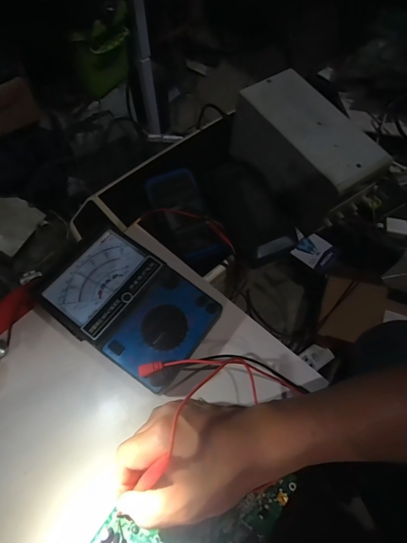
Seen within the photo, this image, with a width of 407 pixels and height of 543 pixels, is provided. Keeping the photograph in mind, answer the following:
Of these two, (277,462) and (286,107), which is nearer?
(277,462)

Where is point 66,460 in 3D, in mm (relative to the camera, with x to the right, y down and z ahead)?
(-134, 185, 309)

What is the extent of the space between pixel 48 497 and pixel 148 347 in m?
0.168

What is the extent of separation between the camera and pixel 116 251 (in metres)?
0.355

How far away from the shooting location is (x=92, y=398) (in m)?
0.328

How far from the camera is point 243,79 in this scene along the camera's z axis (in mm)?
1335

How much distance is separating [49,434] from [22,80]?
753 millimetres

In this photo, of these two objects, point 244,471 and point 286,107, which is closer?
point 244,471

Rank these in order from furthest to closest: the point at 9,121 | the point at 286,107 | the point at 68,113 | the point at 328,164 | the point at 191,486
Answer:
the point at 68,113 → the point at 9,121 → the point at 286,107 → the point at 328,164 → the point at 191,486

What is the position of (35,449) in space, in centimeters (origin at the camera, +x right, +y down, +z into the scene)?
(-16.6, 17.5, 31.1)

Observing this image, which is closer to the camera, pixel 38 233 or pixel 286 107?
pixel 286 107

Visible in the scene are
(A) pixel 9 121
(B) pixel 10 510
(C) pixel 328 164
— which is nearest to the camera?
(B) pixel 10 510

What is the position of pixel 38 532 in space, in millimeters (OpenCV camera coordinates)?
(-150, 237, 287)

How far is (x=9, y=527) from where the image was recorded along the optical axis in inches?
11.34

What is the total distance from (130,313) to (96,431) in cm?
12.3

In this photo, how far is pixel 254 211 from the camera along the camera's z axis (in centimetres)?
57.3

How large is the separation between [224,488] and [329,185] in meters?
0.429

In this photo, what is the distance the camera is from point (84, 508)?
0.291 m

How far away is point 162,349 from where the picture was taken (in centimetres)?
30.7

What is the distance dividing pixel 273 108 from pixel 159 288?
401mm

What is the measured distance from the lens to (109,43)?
0.782 m

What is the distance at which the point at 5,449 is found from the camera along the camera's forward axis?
12.11 inches

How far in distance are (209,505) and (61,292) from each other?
0.236 meters
